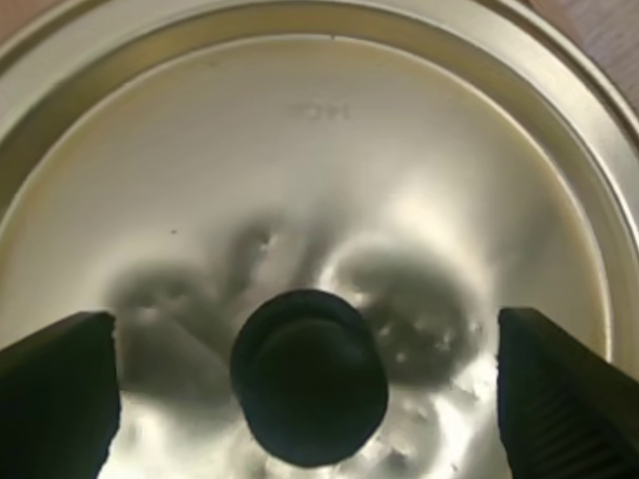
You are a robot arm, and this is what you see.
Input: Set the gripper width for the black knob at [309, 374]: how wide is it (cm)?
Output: 2.4
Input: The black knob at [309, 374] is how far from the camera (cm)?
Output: 10.9
